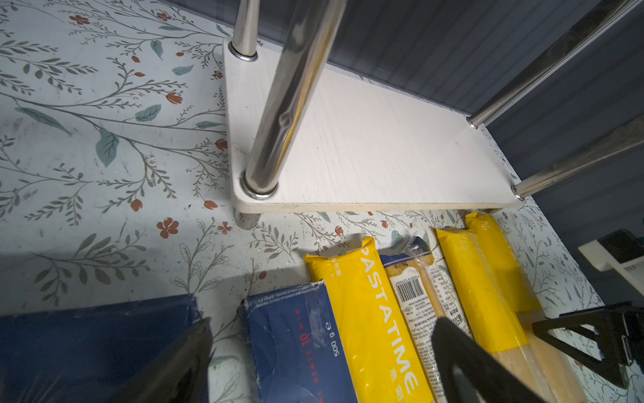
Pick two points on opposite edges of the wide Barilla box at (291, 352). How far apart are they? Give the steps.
Actual size ≈ 6.7 cm
Edge pixels: (254, 361), (340, 341)
Size in the image = √((340 - 254)² + (361 - 341)²) = 88 px
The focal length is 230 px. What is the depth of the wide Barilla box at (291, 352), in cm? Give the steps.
Depth = focal length × actual size / size in the image = 230 × 6.7 / 88 = 17.5 cm
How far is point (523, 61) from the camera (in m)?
0.624
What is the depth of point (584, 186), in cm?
55.1
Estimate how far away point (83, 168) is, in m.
0.189
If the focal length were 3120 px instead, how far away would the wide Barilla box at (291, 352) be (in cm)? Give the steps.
Depth = focal length × actual size / size in the image = 3120 × 6.7 / 88 = 237.5 cm
